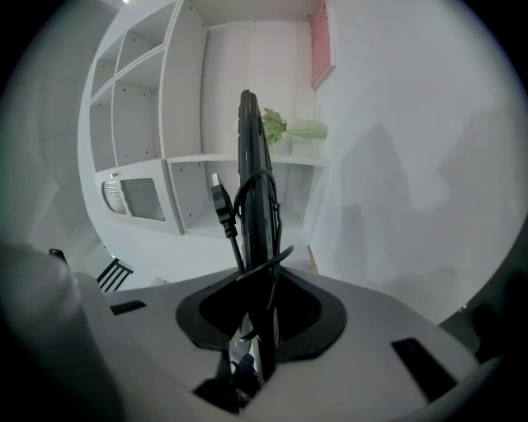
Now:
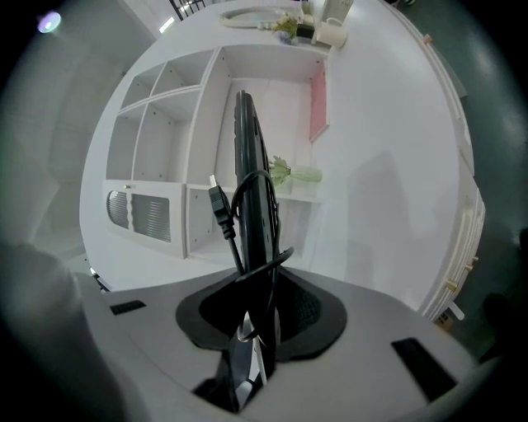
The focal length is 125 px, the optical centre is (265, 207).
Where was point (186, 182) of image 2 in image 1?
[165, 157]
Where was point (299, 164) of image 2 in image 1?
[299, 117]
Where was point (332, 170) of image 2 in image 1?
[340, 123]
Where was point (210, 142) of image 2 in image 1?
[190, 104]
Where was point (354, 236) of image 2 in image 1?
[362, 215]
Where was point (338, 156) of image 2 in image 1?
[348, 105]
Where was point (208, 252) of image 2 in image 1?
[204, 226]
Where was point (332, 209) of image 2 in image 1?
[338, 175]
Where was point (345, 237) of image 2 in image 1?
[351, 214]
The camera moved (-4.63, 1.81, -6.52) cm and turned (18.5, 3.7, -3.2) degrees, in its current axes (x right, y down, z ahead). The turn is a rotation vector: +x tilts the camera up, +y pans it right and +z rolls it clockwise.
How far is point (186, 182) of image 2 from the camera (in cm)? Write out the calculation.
Match in image 1: (165, 157)
Lens distortion: too large to triangulate
Depth ≈ 40.0 cm
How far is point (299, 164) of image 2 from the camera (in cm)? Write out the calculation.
Match in image 1: (299, 117)
Lens distortion: too large to triangulate
Depth ≈ 60.6 cm
